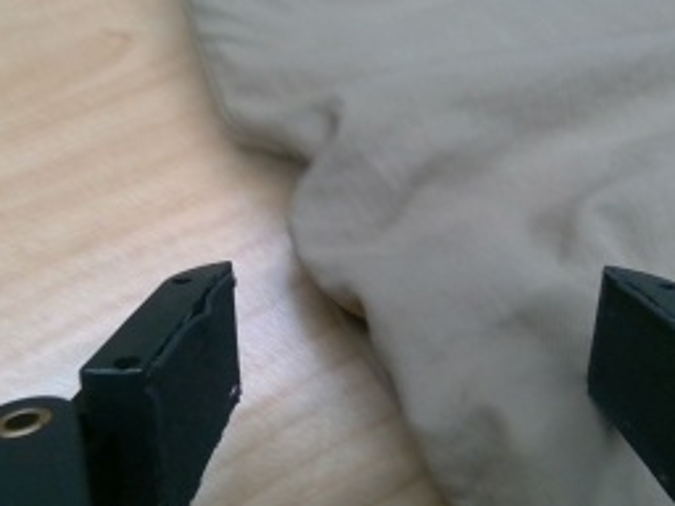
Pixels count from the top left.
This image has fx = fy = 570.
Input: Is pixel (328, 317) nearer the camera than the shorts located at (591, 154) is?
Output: yes
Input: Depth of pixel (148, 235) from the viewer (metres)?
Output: about 0.140 m
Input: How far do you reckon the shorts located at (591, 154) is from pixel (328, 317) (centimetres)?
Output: about 8.6 cm
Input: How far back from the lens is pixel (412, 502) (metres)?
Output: about 0.113 m
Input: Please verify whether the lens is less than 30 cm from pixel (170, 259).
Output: yes
